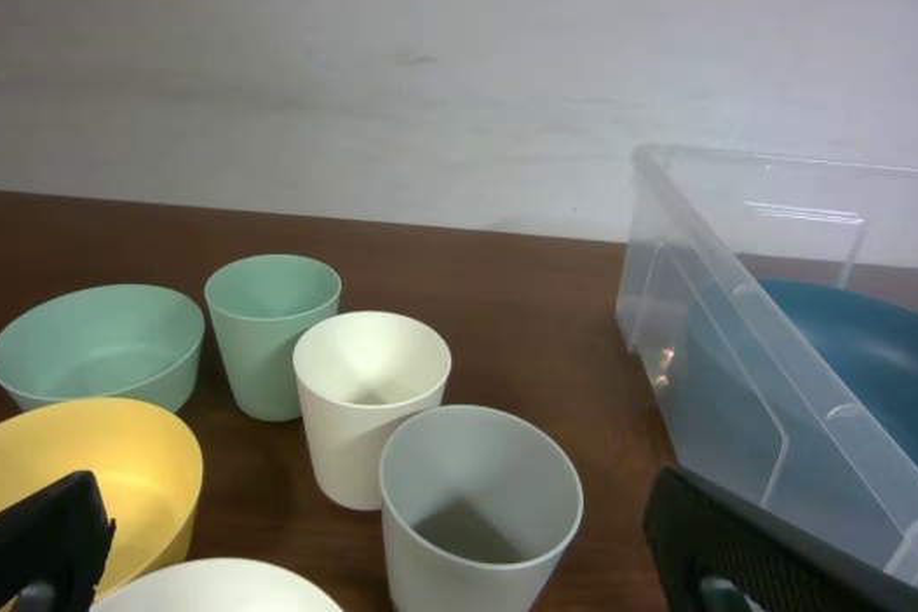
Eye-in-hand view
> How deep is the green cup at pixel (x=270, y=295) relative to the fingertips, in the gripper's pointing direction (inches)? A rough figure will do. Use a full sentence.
The fingertips would draw level with the green cup at pixel (x=270, y=295) after a forward move of 10 in.
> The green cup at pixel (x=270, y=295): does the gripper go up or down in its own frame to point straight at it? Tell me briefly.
Move down.
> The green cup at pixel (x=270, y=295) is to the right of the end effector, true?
nope
